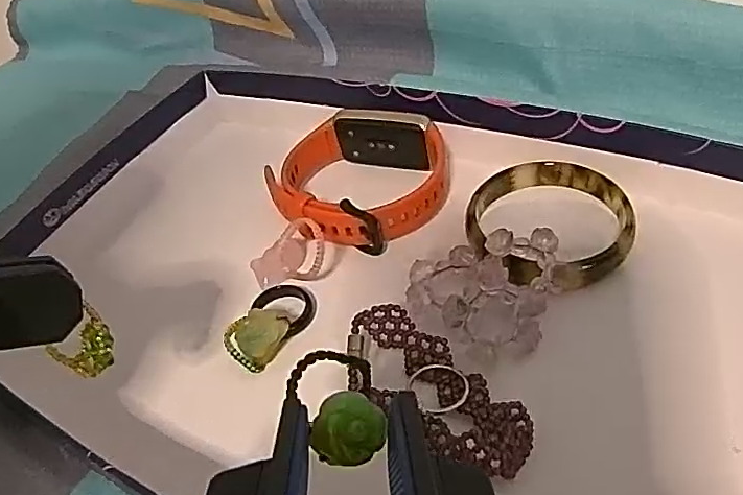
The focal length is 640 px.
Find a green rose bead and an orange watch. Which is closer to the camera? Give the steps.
Green rose bead: pixel (348, 430), depth ~ 12.3 cm
Orange watch: pixel (366, 138), depth ~ 26.2 cm
Compare the depths: 12.3 < 26.2
Closer: green rose bead
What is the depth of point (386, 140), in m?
0.258
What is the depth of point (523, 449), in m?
0.160
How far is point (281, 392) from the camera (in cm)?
19.6
